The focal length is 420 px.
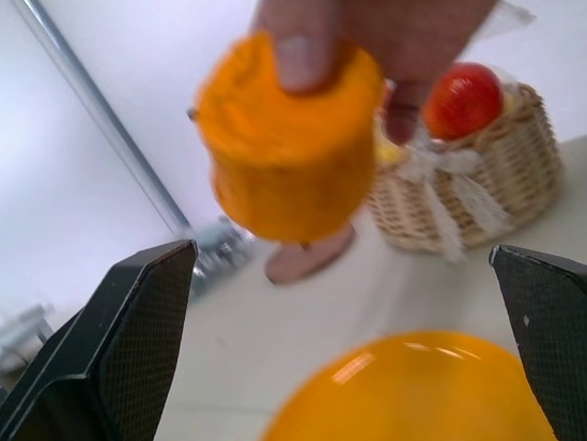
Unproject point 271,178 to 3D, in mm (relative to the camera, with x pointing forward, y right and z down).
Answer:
(124, -7, -12)

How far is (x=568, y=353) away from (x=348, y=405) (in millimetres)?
248

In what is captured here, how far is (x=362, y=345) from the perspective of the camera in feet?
1.163

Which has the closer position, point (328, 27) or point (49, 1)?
point (328, 27)

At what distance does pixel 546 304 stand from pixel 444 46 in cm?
12.0

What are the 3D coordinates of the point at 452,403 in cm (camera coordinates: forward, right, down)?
(25.6, 9.7, 11.2)

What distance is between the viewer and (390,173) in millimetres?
385

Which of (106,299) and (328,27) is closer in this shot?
(106,299)

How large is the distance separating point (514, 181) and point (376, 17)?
0.278 metres

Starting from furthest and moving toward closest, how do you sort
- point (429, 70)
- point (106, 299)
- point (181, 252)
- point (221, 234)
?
point (221, 234) → point (429, 70) → point (181, 252) → point (106, 299)

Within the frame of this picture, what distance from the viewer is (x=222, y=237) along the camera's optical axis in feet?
2.392

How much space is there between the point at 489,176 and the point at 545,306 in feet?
1.076

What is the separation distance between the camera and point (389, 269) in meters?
0.433

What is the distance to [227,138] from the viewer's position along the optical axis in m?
0.124

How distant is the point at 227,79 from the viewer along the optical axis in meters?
0.134

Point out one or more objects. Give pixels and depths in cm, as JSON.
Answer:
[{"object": "fruit", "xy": [287, 153], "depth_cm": 12.0}]

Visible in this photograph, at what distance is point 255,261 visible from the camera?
26.17 inches

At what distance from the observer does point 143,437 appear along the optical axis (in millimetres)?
68
